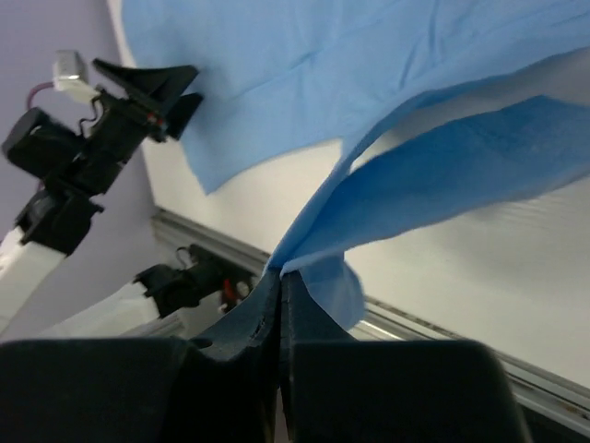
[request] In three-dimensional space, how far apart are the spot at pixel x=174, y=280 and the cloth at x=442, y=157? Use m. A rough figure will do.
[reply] 0.48 m
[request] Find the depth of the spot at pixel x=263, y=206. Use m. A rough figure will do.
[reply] 0.55 m
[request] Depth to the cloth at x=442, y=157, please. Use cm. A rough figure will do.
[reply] 28 cm
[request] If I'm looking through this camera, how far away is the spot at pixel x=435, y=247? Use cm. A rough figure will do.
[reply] 36 cm
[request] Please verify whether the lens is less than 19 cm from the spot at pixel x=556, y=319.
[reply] No
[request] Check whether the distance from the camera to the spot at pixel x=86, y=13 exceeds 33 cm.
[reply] Yes
